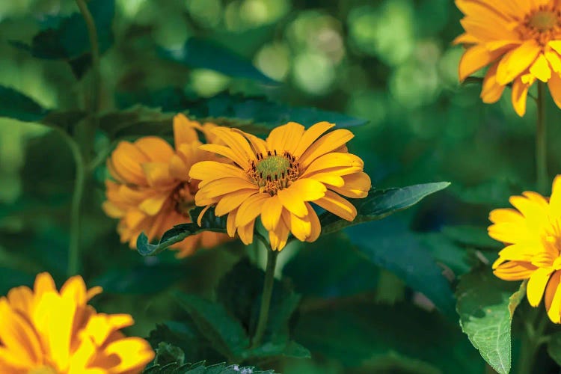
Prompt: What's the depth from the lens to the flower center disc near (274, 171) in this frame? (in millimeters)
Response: 436 mm.

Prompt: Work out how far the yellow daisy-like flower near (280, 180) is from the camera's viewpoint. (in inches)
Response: 17.2 in.

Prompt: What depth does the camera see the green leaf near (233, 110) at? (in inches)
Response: 20.1 in.

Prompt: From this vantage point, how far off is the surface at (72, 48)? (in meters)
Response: 0.513 m.

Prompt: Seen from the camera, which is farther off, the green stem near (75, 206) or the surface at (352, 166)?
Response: The green stem near (75, 206).

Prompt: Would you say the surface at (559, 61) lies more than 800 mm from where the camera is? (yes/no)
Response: No.

